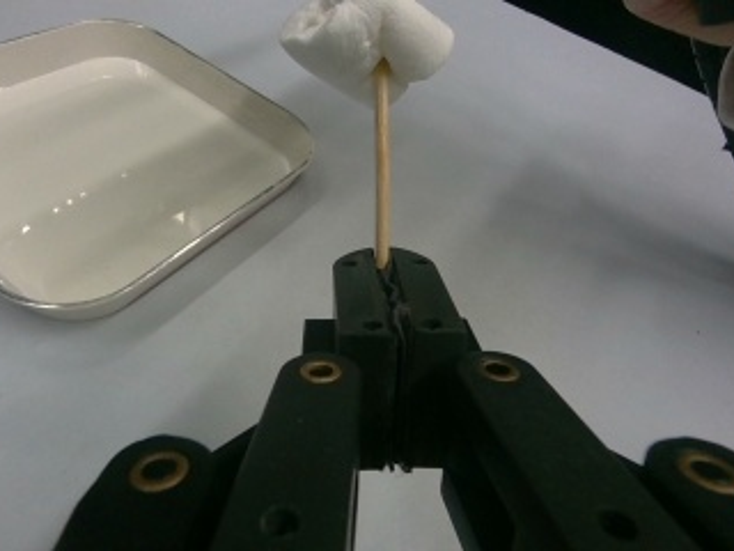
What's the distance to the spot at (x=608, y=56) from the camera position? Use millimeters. Approx. 440 mm.
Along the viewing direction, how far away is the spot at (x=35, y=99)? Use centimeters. Approx. 22.9 cm.
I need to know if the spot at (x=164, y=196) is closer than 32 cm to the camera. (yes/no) Yes.
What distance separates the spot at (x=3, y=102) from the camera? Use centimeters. Approx. 22.2 cm.
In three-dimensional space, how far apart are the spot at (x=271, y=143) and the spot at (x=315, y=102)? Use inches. Approx. 2.2 in.
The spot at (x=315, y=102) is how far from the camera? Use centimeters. Approx. 28.9 cm.
